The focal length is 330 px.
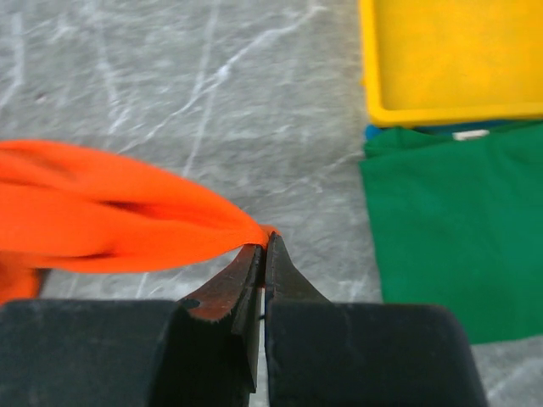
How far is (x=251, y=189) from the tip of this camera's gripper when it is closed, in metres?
0.24

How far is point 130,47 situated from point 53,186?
9.05 inches

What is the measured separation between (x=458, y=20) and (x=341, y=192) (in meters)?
0.25

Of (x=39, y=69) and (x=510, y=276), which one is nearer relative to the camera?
(x=510, y=276)

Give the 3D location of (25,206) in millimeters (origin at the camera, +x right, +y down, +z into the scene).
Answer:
(-212, 4, 276)

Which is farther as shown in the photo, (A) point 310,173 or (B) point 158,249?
(A) point 310,173

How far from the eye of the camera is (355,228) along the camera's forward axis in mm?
374

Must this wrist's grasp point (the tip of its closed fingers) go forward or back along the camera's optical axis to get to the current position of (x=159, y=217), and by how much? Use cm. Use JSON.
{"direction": "forward", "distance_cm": 12.6}

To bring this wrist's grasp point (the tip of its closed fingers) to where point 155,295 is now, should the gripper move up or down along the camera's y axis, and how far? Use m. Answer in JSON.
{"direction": "down", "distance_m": 0.087}

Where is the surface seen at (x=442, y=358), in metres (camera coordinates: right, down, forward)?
(0.015, 0.014, 0.030)

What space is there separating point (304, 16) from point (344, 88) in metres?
0.11

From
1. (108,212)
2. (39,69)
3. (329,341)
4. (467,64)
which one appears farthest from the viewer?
(39,69)

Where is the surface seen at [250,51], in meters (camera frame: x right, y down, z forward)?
(-0.034, -0.186, 0.408)

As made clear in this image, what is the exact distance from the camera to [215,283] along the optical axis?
90mm

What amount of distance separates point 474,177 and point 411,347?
0.35 m

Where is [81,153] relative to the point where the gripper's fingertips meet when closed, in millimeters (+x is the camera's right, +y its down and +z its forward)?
(-162, -60, 132)

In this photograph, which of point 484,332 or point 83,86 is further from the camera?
point 83,86

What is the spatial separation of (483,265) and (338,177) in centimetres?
17.0

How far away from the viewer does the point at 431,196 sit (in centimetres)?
32.9

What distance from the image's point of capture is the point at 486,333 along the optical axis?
0.32 metres

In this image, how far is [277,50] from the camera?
0.41m

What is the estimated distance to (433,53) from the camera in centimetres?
39.3

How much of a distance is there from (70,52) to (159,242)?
0.32 m

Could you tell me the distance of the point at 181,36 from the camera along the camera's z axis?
1.362ft

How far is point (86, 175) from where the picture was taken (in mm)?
277

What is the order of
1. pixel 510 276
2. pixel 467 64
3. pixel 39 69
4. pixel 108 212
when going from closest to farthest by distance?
pixel 108 212
pixel 510 276
pixel 467 64
pixel 39 69

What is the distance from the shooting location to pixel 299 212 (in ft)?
1.25
